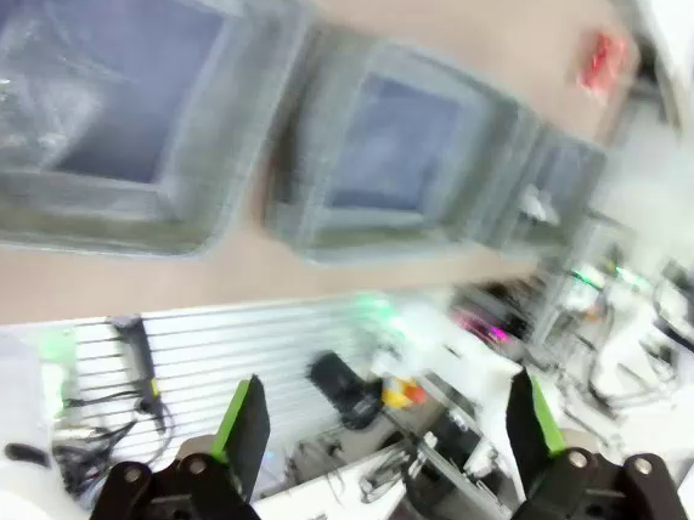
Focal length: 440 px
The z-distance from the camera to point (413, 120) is fifty centimetres.
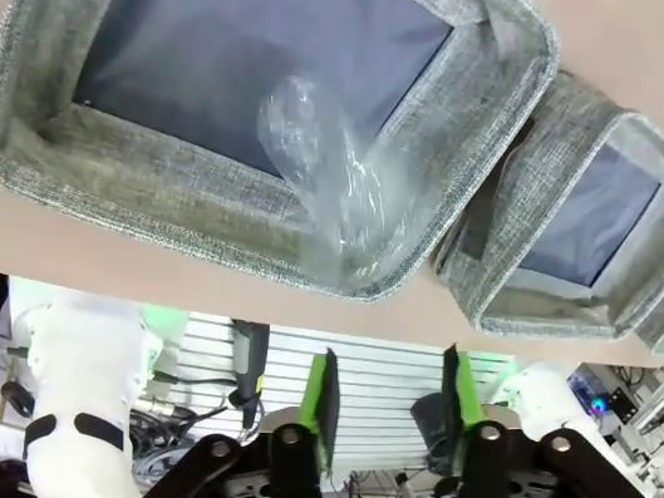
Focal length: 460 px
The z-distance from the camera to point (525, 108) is twenty-five centimetres.
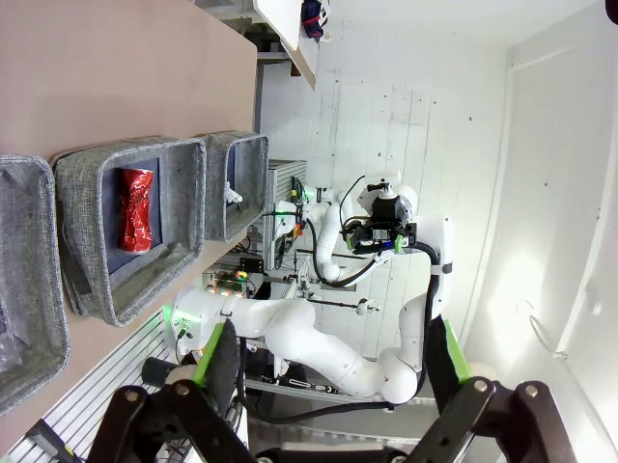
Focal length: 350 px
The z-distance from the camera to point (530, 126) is two hundred forty-four centimetres.
